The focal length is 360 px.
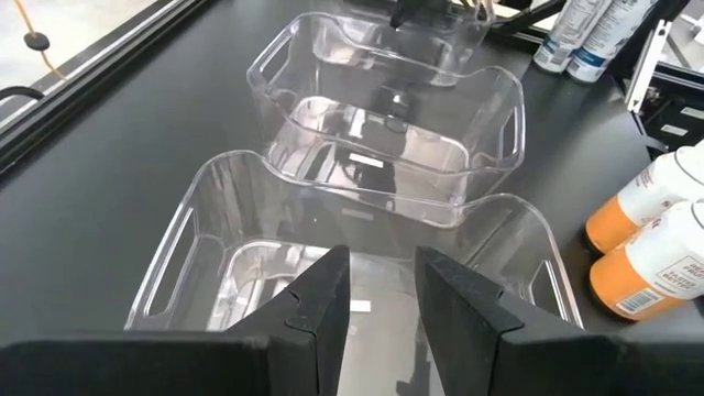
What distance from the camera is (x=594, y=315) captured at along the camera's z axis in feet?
1.126

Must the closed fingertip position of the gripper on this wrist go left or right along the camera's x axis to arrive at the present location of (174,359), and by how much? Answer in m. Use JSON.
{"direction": "left", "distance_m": 0.028}

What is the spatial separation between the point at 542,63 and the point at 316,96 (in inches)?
16.33

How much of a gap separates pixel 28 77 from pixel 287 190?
2008 mm

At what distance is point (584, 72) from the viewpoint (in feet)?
1.977

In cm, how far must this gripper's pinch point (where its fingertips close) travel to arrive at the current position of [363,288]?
22.2

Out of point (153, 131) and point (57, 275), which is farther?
point (153, 131)

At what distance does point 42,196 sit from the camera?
1.081 ft

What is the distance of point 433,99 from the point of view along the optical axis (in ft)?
1.533

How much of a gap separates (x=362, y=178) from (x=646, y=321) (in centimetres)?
31.9

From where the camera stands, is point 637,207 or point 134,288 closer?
point 134,288

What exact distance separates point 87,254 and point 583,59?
73.7 cm

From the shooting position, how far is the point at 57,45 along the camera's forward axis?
1856mm

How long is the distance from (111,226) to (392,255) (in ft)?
0.858

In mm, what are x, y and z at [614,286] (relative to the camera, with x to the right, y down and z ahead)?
(240, 79, 327)

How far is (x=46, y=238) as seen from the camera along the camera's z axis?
1.005ft

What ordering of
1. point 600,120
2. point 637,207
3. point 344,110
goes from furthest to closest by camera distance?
1. point 600,120
2. point 344,110
3. point 637,207

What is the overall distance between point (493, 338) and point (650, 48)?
760mm

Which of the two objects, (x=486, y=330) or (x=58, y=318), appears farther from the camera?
(x=58, y=318)

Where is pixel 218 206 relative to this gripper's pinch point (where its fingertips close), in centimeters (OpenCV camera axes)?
(-11.1, -1.6, 15.3)

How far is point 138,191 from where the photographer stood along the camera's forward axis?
0.348 m

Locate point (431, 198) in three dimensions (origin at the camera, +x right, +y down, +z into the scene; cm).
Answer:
(8.7, -0.3, 40.5)

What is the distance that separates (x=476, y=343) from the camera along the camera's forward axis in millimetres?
67

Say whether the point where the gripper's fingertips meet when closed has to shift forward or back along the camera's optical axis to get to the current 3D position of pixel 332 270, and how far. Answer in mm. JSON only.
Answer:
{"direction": "back", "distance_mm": 23}

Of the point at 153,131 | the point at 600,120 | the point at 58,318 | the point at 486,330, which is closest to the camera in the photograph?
the point at 486,330

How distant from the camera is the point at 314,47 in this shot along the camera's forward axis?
1.437 ft

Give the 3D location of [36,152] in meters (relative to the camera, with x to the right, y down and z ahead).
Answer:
(-0.323, -0.050, 0.357)
